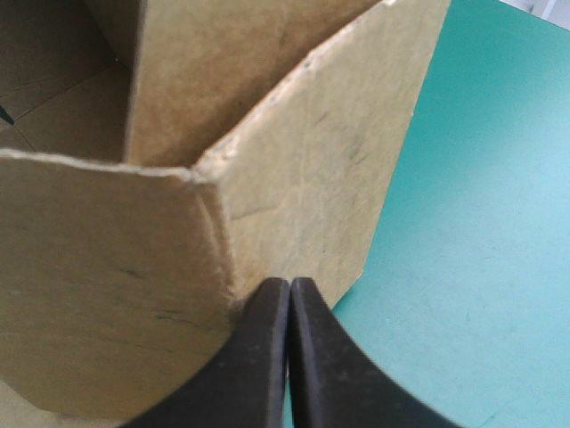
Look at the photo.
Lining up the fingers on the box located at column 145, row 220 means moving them 1.2 in to the left and 1.4 in up.
